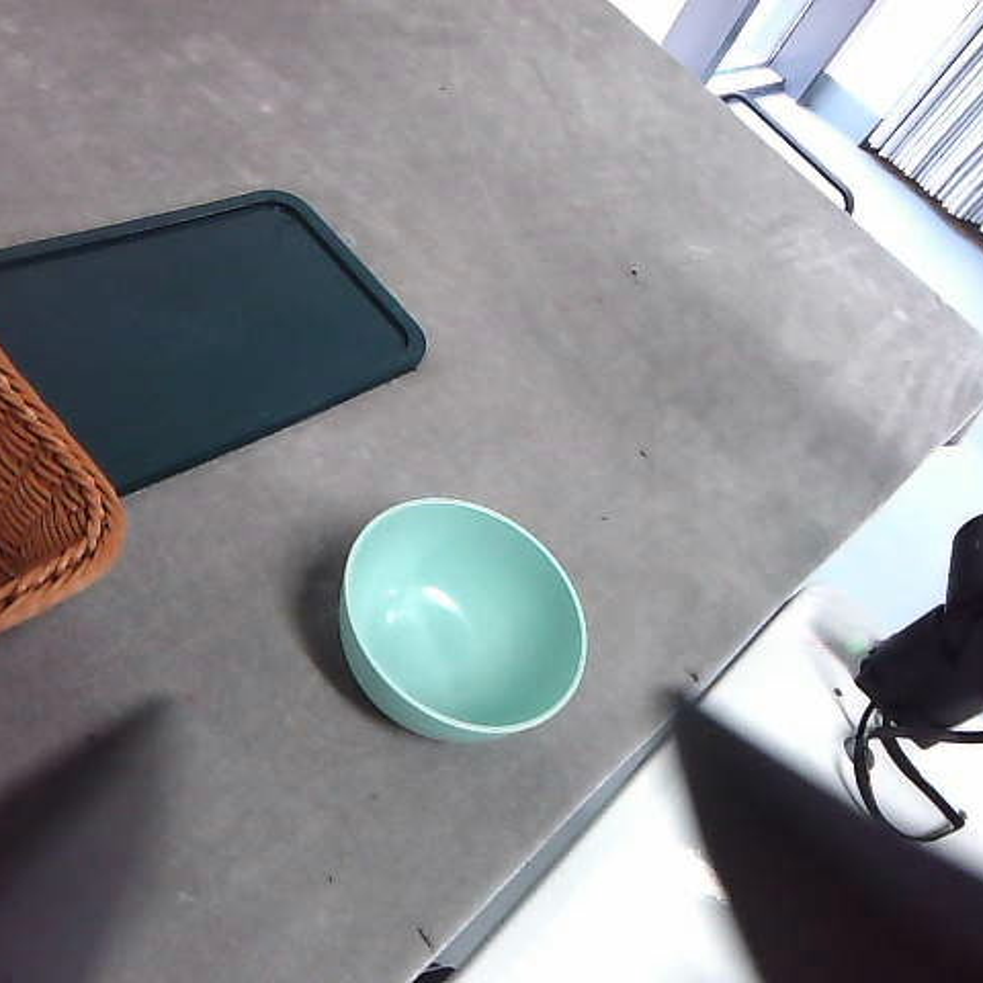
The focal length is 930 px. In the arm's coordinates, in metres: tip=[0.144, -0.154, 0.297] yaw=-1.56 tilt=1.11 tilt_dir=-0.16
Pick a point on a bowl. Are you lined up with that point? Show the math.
Bowl: pixel (467, 623)
Spot straight below the gripper: below the image
Offset right in the image ≈ 0.115 m
Offset up in the image ≈ 0.204 m
Image right, in the arm's axes = (cos(yaw), sin(yaw)) = (cos(-1.56), sin(-1.56)) = (0.011, -1.000)
Image up, in the arm's axes = (-sin(yaw), cos(yaw)) = (1.000, 0.011)
Move = offset right × image right + offset up × image up = 0.115 × (0.011, -1.000) + 0.204 × (1.000, 0.011) = (0.205, -0.113) m
Target = tip + move = (0.144, -0.154) + (0.205, -0.113) = (0.349, -0.267) m
Length of the move = √(0.205² + (-0.113)²) = 0.234 m
Lined up (within 0.02 m)? 0.234 ≥ 0.02, so no
